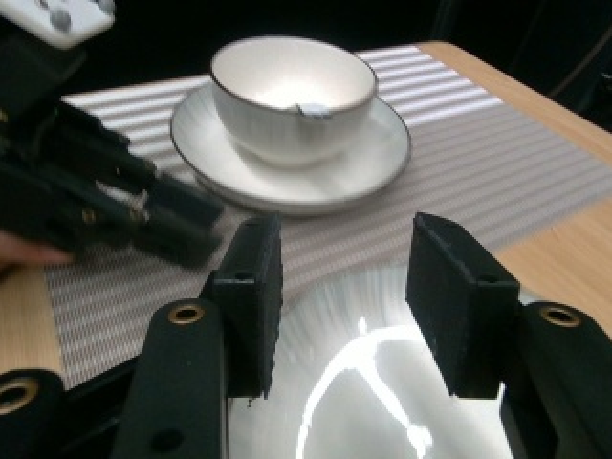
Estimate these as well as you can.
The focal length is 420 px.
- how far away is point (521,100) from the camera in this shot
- Roughly 454 mm
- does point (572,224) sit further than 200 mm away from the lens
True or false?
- True
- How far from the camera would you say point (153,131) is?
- Roughly 344 mm
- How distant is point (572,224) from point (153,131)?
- Roughly 338 mm
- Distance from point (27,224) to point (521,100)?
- Roughly 473 mm
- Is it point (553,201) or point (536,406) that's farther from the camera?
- Point (553,201)
